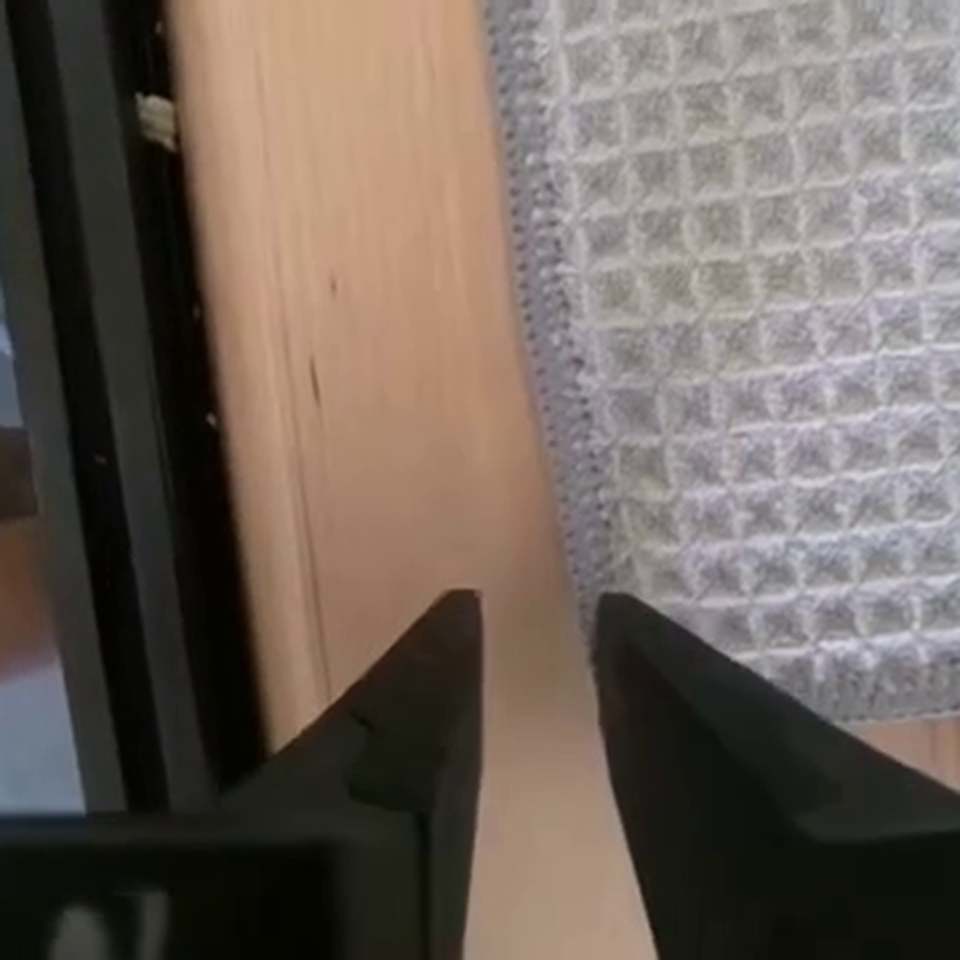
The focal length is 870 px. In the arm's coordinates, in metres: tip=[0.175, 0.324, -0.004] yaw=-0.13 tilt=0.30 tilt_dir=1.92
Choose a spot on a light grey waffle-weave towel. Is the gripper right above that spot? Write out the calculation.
Light grey waffle-weave towel: at (921, 228)
Going straight down, the gripper lands at: (562, 605)
Offset right in the picture ≈ 0.045 m
Offset up in the picture ≈ 0.050 m
Picture right, in the arm's axes = (cos(yaw), sin(yaw)) = (cos(-0.13), sin(-0.13)) = (0.992, -0.130)
Picture up, in the arm's axes = (-sin(yaw), cos(yaw)) = (0.130, 0.992)
Move = offset right * picture right + offset up * picture up = 0.045 * (0.992, -0.130) + 0.050 * (0.130, 0.992) = (0.051, 0.044) m
New position = tip + move = (0.175, 0.324) + (0.051, 0.044) = (0.226, 0.368) m
Length of the move = sqrt(0.051^2 + 0.044^2) = 0.067 m
Lined up (within 0.02 m)? 0.067 >= 0.02, so no
